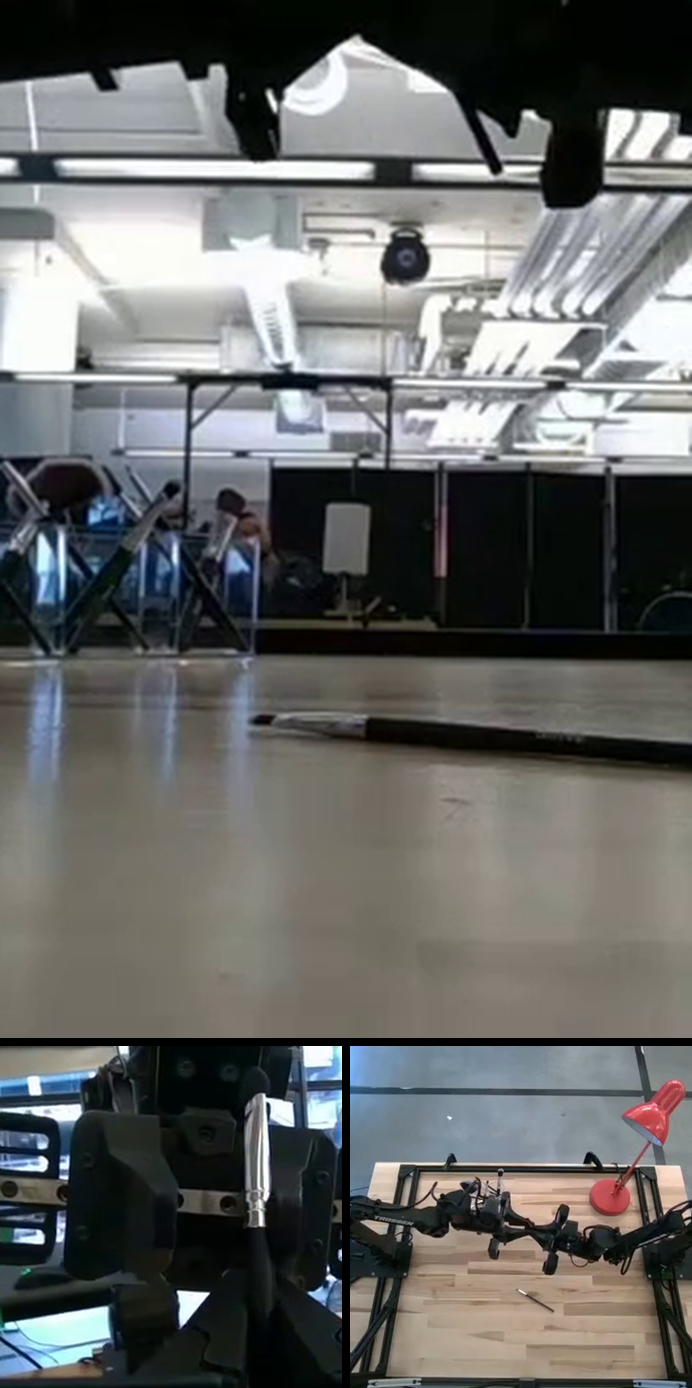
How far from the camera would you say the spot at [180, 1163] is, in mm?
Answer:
It's roughly 176 mm from the lens.
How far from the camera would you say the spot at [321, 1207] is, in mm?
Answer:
It's roughly 158 mm from the lens.
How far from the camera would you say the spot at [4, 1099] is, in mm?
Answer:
It's roughly 3565 mm from the lens.
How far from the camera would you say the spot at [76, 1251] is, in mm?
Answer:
It's roughly 156 mm from the lens.
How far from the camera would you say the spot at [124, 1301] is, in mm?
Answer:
It's roughly 535 mm from the lens.
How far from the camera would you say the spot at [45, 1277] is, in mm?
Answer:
It's roughly 1053 mm from the lens.
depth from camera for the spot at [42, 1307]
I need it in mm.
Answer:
About 1027 mm from the camera.
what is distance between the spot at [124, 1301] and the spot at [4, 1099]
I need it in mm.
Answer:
About 3451 mm, straight-line.
